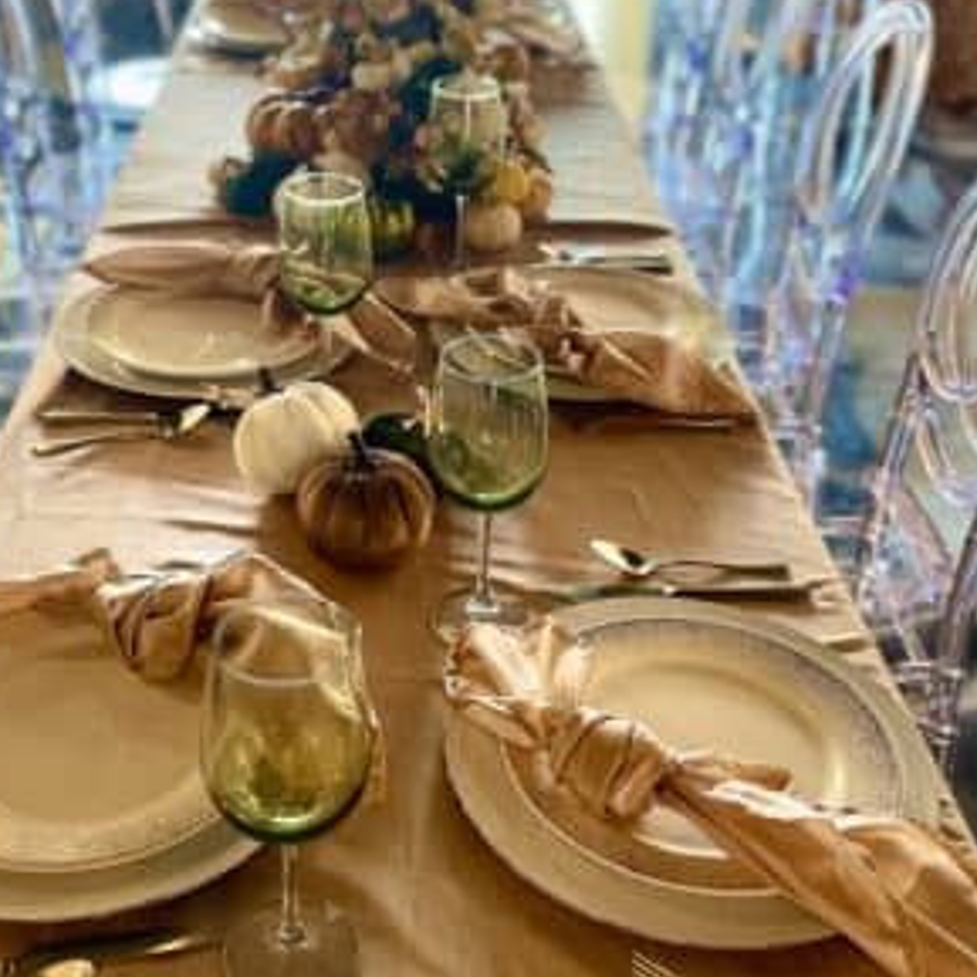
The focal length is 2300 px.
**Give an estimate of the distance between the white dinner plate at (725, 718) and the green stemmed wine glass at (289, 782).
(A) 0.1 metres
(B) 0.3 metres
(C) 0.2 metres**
B

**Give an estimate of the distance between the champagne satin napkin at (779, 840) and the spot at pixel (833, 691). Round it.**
0.2 metres

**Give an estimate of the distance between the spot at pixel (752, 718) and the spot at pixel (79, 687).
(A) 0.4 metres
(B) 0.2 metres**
A

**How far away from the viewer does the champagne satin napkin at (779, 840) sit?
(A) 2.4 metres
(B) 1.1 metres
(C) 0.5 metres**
B

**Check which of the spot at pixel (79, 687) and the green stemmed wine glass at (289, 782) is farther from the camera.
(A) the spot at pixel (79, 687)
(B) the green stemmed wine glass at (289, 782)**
A

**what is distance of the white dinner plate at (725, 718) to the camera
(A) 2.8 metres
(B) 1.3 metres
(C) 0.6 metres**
B

